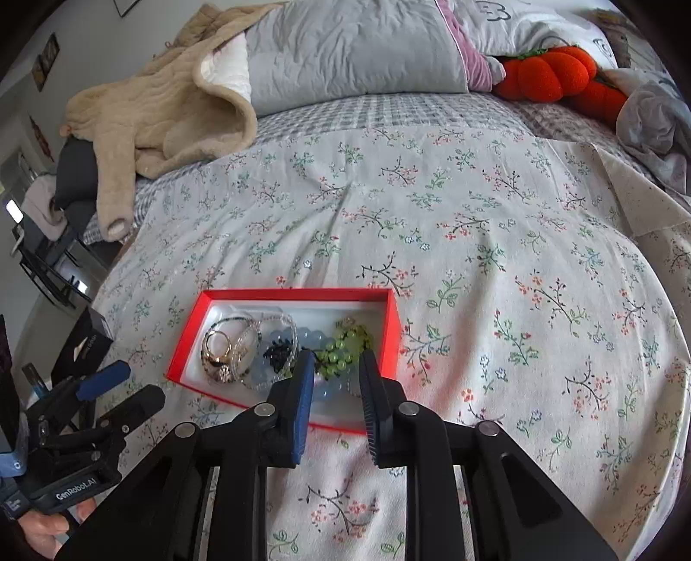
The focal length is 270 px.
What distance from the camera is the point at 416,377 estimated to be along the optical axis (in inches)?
7.41

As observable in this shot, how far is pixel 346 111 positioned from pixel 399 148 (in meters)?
0.224

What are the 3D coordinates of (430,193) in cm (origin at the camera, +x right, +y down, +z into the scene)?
(12.3, -13.0, 32.3)

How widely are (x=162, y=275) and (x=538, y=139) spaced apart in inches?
25.52

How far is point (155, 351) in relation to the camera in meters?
0.269

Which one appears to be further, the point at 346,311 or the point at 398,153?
the point at 398,153

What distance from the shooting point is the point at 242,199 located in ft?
1.473

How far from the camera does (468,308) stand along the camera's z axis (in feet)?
0.670

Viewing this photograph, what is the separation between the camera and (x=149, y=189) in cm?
63.7

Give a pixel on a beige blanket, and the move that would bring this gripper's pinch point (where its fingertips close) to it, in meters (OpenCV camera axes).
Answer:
(173, 108), offset (-0.597, -0.699, 0.518)

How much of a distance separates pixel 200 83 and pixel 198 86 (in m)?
0.011

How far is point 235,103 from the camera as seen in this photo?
435mm

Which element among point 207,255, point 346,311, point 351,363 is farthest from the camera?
point 207,255

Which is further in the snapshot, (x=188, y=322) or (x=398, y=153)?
(x=398, y=153)

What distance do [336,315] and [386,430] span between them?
122 millimetres

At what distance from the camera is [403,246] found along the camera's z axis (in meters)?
0.259

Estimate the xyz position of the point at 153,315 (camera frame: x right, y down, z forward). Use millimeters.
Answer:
(-264, 34, 313)

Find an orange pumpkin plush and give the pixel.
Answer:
(549, 74)

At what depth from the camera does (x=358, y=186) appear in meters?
0.367
